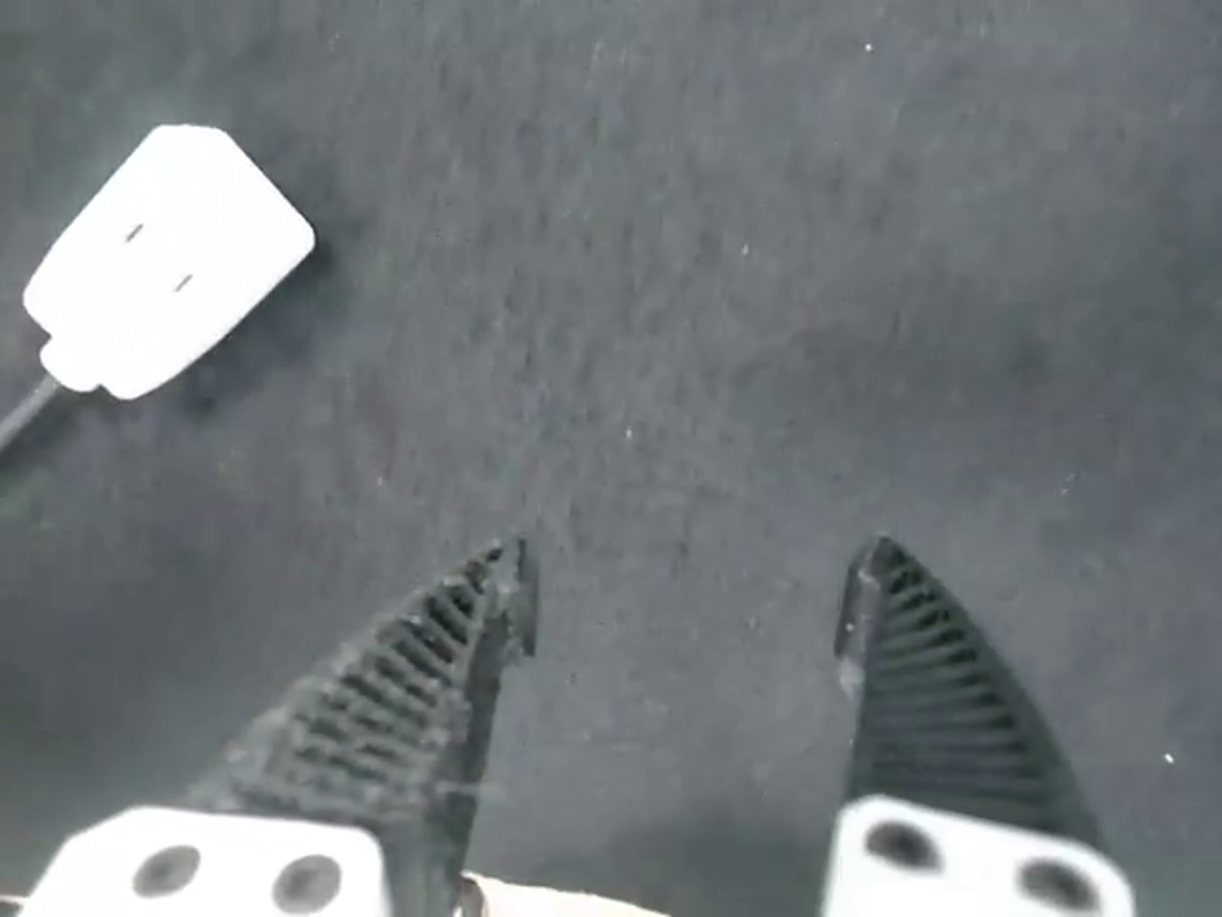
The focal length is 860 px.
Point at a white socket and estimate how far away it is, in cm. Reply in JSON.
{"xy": [168, 260], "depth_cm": 15.9}
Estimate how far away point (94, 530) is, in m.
0.193
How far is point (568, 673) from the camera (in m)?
0.201
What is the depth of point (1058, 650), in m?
0.198
